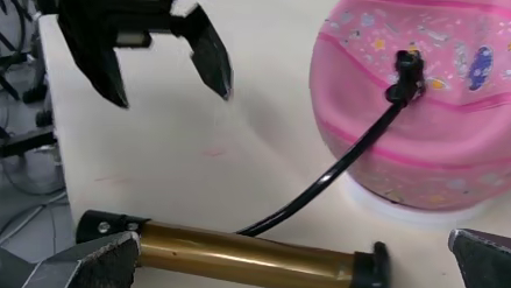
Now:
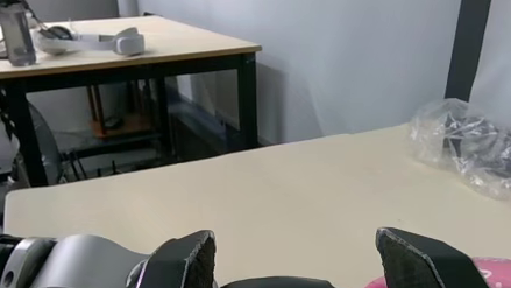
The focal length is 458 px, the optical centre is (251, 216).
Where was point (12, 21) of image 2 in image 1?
out of view
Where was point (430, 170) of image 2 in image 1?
out of view
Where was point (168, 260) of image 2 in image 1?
on the gripper
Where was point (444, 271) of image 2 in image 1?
on the gripper
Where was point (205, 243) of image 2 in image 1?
on the gripper
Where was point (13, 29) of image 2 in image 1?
out of view
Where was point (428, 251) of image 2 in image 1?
on the gripper
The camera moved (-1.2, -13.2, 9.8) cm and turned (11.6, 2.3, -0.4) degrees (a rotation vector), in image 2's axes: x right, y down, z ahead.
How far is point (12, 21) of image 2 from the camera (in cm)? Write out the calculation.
Same point in image 1: out of view, so can't triangulate
Estimated depth ~ 122.2 cm
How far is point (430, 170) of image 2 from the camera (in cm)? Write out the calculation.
Same point in image 1: out of view, so can't triangulate
Estimated depth ~ 71.0 cm
